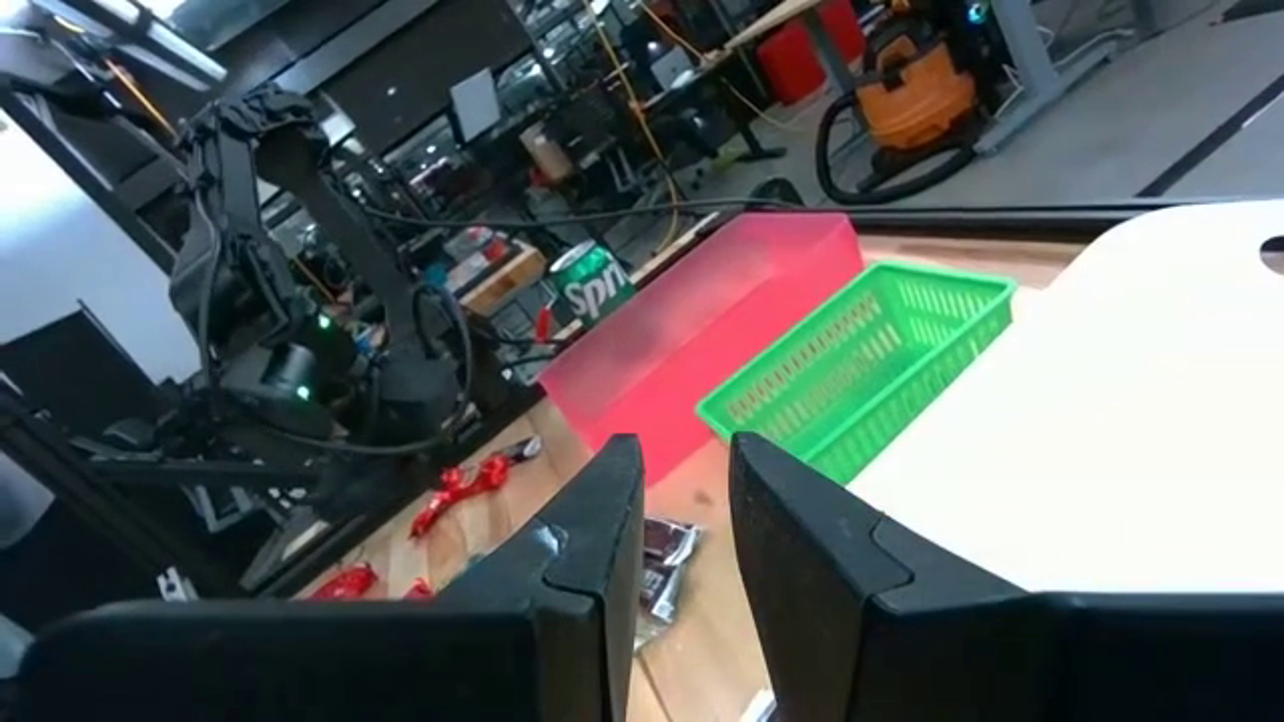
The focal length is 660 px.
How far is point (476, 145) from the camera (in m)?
4.162
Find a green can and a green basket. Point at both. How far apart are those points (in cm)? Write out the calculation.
Green can: pixel (590, 279), depth ≈ 63.5 cm
Green basket: pixel (831, 392), depth ≈ 40.7 cm
Gap in the image plane ≈ 19.3 cm
Depth gap = 63.5 − 40.7 = 22.8 cm
Total distance = √(gap in the image plane² + depth gap²) = √(19.3² + 22.8²) = 29.9 cm
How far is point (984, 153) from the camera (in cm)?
264.8
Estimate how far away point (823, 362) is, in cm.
40.5
